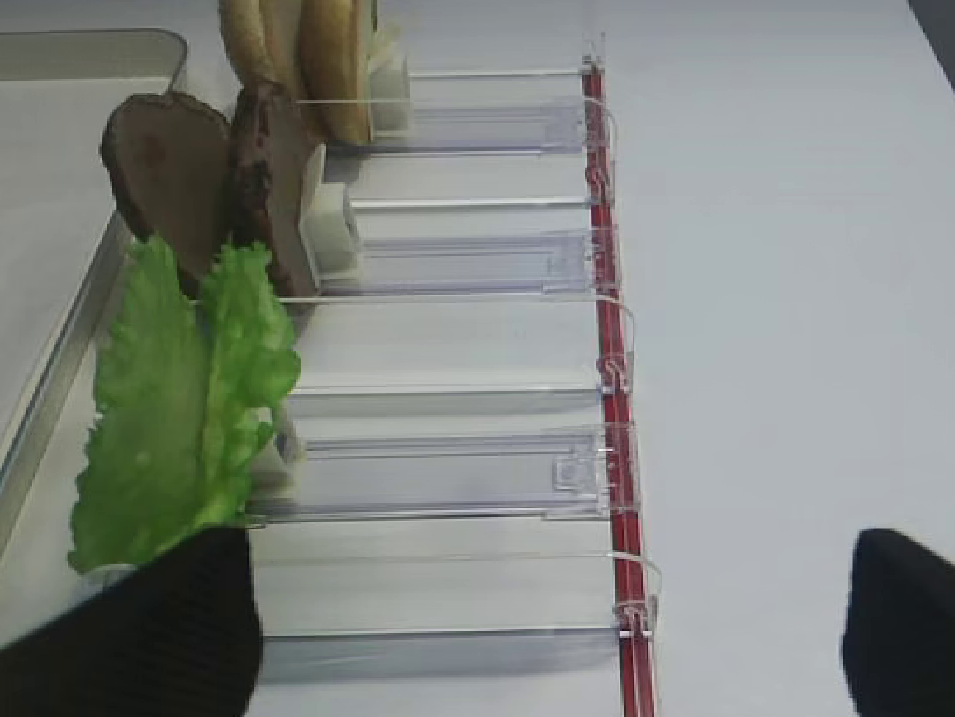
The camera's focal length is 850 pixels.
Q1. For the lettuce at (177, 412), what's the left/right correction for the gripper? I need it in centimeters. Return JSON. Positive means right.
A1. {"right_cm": -9.8}

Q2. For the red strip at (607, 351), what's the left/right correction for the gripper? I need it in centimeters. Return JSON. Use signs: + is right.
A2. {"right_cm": 2.3}

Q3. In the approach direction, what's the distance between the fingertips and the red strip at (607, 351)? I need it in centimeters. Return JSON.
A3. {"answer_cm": 24.6}

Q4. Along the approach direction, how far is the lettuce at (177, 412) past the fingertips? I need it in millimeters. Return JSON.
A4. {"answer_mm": 103}

